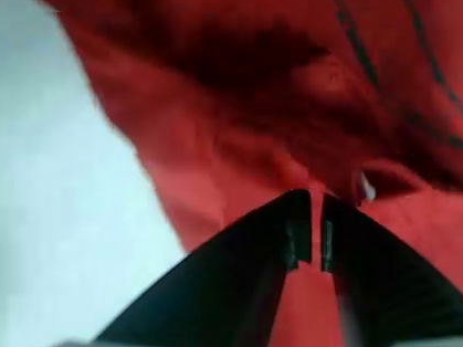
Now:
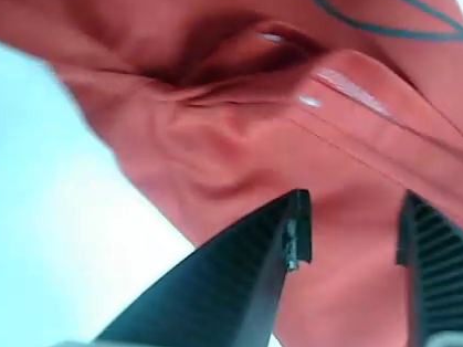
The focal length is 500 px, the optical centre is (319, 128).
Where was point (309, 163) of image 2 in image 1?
hidden
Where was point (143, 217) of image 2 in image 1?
[104, 221]
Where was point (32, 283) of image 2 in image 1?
out of view
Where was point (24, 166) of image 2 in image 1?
out of view
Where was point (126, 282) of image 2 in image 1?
[65, 279]
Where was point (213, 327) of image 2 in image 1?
on the gripper
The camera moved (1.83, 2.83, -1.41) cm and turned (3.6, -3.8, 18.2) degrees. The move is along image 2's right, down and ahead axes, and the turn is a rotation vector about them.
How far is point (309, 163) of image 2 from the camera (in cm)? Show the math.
Same point in image 1: hidden, so can't triangulate
Depth by eye ≈ 18.8 cm
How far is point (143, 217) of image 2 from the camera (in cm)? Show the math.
Same point in image 1: (104, 221)
Lens distortion: small
Without the rotation = (104, 221) rotated by (-3.6, 3.8, -18.2) degrees = (182, 308)
Shift in y = 308 − 217 = 91 px
Pixels from centre = 308 − 128 = 180 px
Depth = (focal length × move down − pixels from centre × move ahead) / shift = (500 × 2.83 − 180 × (-1.41)) / 91 = (1415 − (-253.8)) / 91 = 1668.8 / 91 = 18.3 cm
